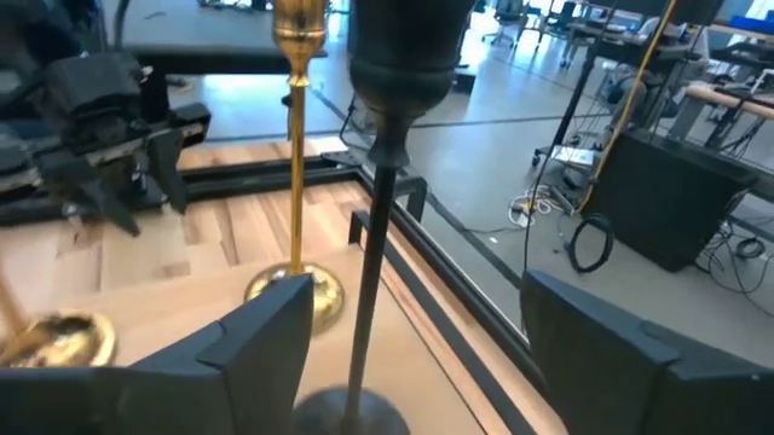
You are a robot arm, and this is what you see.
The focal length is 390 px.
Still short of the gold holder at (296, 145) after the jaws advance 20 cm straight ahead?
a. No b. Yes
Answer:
a
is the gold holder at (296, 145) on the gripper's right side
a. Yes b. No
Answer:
b
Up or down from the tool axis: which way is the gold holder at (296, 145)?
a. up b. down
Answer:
a
